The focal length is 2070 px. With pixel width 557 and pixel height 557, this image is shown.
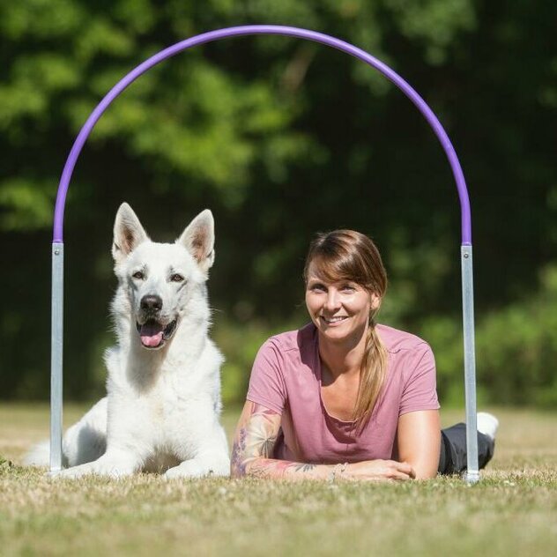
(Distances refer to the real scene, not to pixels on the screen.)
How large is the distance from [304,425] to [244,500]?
2278mm

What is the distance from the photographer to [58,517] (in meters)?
8.71

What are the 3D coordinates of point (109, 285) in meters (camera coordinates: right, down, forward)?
(-3.16, 0.12, 38.66)

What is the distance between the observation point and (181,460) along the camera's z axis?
43.4ft

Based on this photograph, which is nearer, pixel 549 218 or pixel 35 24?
pixel 35 24

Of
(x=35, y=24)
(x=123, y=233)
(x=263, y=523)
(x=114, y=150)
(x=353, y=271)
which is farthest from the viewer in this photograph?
(x=114, y=150)

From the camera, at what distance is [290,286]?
40500 millimetres

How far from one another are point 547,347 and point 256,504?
26.9 metres

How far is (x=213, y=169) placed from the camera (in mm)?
32687

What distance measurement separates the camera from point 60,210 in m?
12.7

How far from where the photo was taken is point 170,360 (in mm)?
13352

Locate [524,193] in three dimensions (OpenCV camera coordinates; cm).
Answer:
(472, -163, 3956)

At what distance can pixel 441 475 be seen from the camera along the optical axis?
1252 centimetres

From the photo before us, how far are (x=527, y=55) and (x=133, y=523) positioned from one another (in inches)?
1142

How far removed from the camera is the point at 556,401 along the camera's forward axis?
35187mm

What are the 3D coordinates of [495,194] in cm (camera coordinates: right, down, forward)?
(417, -162, 3969)

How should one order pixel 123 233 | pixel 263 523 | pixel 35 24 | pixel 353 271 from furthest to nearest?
pixel 35 24 > pixel 123 233 > pixel 353 271 > pixel 263 523

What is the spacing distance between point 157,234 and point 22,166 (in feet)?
15.3

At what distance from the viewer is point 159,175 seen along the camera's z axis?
34.4 metres

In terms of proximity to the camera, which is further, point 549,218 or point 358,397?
point 549,218

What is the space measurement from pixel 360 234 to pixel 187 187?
2304 centimetres

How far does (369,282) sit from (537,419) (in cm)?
1925

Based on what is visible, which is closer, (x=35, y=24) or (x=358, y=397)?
(x=358, y=397)
